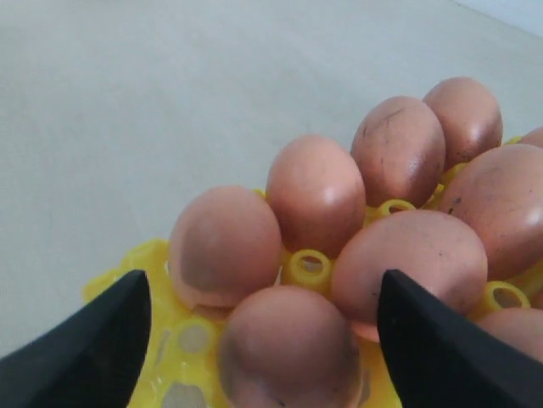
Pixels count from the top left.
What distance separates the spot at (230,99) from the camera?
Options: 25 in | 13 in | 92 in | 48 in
13 in
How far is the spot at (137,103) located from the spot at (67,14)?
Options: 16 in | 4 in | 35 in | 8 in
8 in
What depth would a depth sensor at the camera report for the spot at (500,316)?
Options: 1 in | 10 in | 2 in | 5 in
5 in
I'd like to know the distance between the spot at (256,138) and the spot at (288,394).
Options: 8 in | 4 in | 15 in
8 in
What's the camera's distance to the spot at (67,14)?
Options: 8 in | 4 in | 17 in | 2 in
17 in
